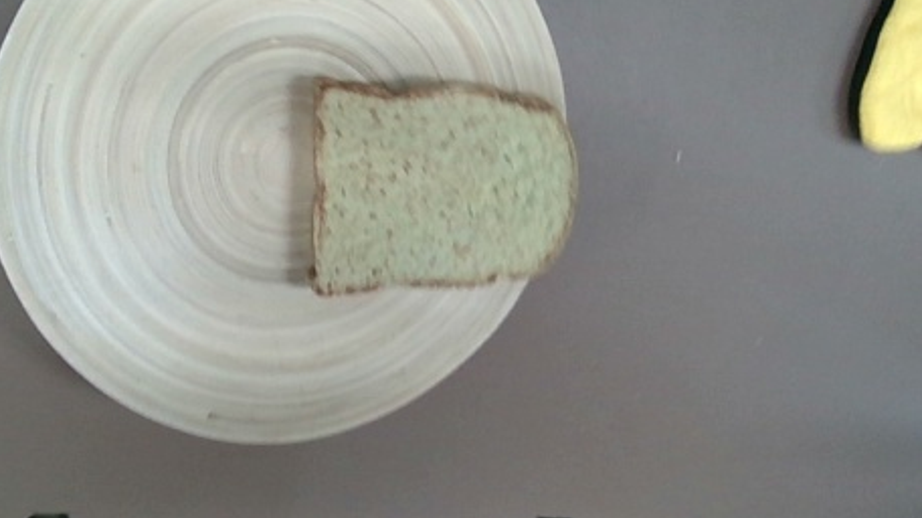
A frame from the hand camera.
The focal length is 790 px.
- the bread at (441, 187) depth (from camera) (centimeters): 42.5
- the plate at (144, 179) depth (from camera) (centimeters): 39.9
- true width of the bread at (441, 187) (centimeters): 14.4
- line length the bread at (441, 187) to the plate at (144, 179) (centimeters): 15.6
